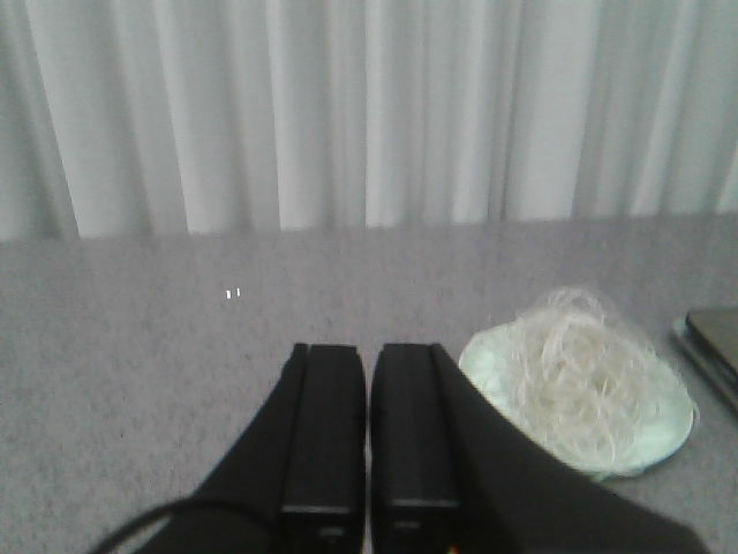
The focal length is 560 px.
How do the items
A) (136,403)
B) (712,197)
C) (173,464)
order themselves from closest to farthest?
(173,464)
(136,403)
(712,197)

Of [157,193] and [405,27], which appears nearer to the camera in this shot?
[405,27]

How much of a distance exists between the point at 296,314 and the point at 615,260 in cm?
40.6

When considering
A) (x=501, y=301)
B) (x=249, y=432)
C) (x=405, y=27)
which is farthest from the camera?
(x=405, y=27)

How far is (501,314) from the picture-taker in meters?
0.609

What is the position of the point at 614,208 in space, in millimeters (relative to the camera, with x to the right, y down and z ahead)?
(369, -65, 859)

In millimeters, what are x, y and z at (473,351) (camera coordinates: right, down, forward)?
(95, 92, 521)

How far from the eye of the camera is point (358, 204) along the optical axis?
2.721ft

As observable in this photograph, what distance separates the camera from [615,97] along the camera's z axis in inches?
30.97

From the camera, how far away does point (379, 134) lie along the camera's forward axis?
2.525 feet

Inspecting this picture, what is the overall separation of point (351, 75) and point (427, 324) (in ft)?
1.155

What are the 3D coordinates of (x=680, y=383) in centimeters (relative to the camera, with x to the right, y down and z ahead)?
(25.6, 10.9, 47.0)

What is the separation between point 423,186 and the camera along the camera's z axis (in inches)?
32.82

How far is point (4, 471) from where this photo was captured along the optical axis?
0.440m

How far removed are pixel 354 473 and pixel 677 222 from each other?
2.846 ft

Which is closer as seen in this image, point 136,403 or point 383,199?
point 136,403

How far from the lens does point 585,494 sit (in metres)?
0.069

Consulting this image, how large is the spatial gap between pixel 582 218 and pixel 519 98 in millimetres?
202

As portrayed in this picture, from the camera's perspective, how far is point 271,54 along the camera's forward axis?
2.354 feet

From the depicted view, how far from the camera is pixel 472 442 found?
0.258 feet

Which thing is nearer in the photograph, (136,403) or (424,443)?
(424,443)

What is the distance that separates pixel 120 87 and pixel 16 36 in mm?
131

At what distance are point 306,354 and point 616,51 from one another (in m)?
0.785
